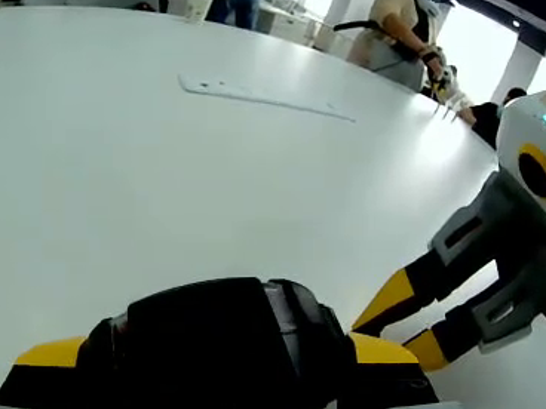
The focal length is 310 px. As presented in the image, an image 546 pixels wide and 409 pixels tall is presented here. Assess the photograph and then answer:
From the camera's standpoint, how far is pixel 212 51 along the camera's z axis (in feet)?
1.932

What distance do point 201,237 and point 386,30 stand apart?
1.532m

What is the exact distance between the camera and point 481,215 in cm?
15.9

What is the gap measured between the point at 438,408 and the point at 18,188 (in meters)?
0.256

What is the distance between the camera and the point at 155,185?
229 mm

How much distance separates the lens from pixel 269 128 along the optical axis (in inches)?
15.04

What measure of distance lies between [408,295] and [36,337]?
0.206m

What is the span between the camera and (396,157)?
49.0cm

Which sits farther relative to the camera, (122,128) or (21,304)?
(122,128)

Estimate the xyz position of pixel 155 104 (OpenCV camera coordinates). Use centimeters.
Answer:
(-13.2, -11.5, 32.8)

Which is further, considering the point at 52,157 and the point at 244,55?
the point at 244,55

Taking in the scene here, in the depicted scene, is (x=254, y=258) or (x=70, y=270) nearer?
(x=70, y=270)

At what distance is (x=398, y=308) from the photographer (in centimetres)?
17.5

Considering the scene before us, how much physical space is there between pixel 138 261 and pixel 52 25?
627 mm

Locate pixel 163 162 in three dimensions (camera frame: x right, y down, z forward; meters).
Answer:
(-0.092, -0.036, 0.255)

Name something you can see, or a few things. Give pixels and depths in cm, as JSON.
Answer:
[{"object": "black tape measure", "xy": [204, 332], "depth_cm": 7.1}]

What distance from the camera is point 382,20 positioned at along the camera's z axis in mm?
1306

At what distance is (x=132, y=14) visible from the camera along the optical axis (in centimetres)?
70.3
